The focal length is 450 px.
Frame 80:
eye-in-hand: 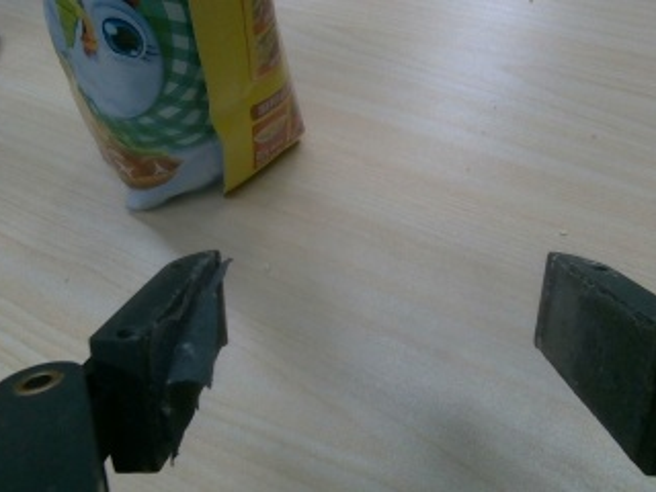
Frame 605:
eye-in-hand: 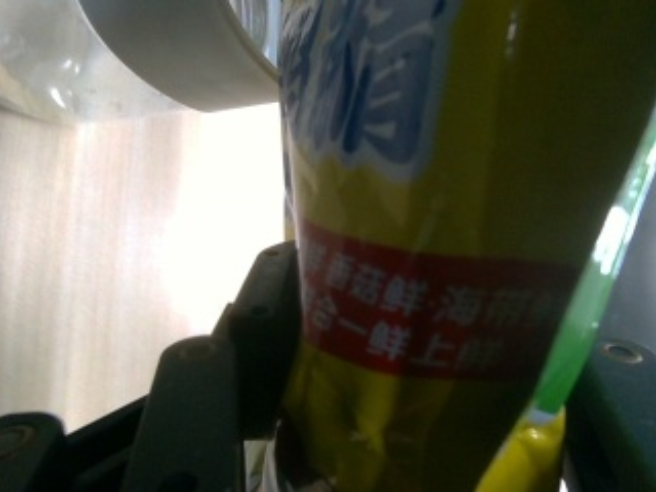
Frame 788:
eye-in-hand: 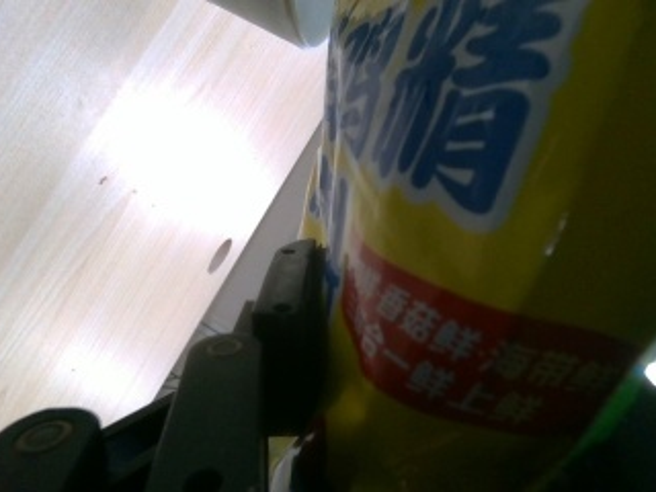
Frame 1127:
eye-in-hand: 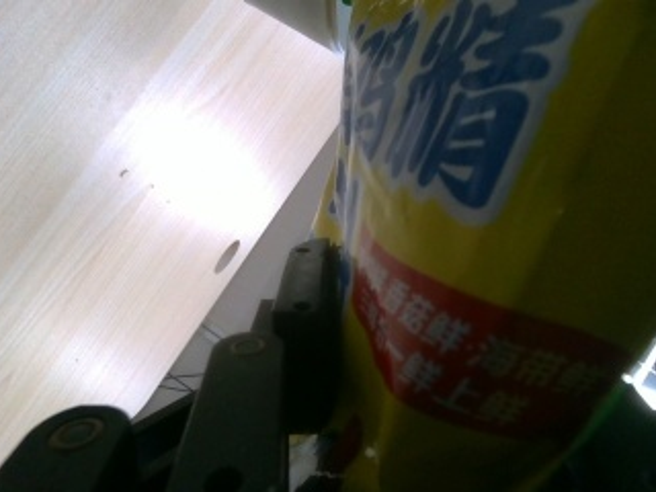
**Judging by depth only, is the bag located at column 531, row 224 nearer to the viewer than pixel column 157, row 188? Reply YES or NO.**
YES.

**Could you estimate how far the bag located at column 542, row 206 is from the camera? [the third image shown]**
The camera is 1.7 inches from the bag located at column 542, row 206.

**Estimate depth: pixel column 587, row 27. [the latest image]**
About 1.6 inches.

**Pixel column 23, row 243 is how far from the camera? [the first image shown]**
Around 6.9 inches.

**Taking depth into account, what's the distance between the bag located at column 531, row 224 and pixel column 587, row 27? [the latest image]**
Somewhere around 0.7 inches.

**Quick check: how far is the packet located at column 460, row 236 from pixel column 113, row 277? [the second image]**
~7.4 inches

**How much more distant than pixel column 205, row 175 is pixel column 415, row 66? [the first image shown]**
About 2.1 inches.

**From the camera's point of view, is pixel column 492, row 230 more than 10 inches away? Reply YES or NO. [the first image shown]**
NO.

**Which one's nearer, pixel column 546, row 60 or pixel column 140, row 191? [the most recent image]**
It's pixel column 546, row 60.

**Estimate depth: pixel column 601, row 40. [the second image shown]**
Looks like 1.5 inches.

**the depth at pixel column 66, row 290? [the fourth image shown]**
I'd estimate 11.0 inches.

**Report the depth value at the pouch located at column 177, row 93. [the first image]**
The camera is 4.9 inches from the pouch located at column 177, row 93.

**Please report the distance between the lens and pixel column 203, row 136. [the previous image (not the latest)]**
Approximately 13.5 inches.

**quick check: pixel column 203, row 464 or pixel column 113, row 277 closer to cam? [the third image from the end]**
It's pixel column 203, row 464.

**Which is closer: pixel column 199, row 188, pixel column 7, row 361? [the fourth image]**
The closer one is pixel column 7, row 361.

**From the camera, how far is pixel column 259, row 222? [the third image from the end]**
About 13.0 inches.

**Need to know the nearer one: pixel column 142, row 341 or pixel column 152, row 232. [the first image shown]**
It looks like pixel column 142, row 341 is nearer.

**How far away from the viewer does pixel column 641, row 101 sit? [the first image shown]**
The camera is 7.7 inches from pixel column 641, row 101.

